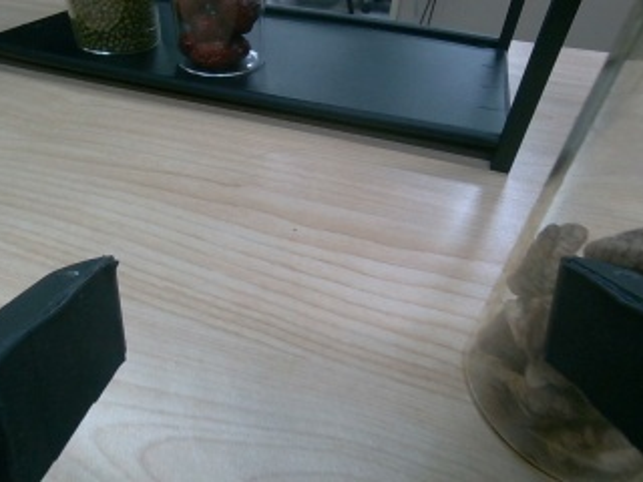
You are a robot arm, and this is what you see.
[INFO] camera-to-point at x=420, y=412 distance: 5.3 inches
[INFO] measured distance the point at x=177, y=434 to the point at x=551, y=33: 8.7 inches
[INFO] the point at x=37, y=426 observed depth: 2.4 inches
[INFO] distance from camera to the point at x=139, y=199: 7.9 inches
